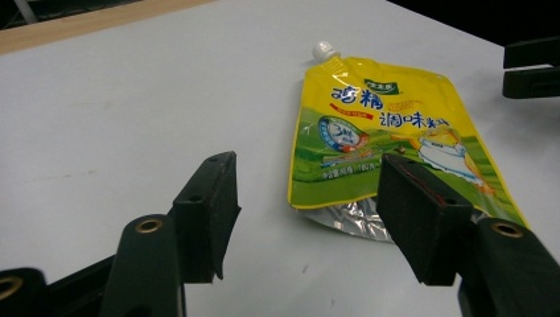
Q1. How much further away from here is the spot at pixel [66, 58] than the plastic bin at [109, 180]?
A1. There isn't a plastic bin in this view.

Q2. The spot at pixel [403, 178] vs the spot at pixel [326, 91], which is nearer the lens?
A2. Closer: the spot at pixel [403, 178]

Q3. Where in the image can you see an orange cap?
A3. I can't tell, because I don't see any orange cap.

